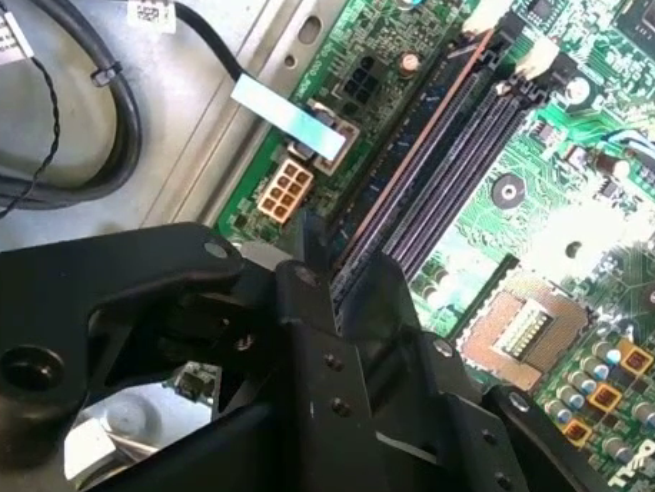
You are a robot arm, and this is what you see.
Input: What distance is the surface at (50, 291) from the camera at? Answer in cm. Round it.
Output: 8 cm
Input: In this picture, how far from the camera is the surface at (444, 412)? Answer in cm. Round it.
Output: 10 cm
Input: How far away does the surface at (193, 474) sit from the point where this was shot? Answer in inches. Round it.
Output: 3 in
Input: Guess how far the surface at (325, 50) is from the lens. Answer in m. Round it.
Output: 0.18 m
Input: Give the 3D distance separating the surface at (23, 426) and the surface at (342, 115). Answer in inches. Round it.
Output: 6 in
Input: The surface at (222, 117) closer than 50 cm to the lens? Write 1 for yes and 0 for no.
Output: 1
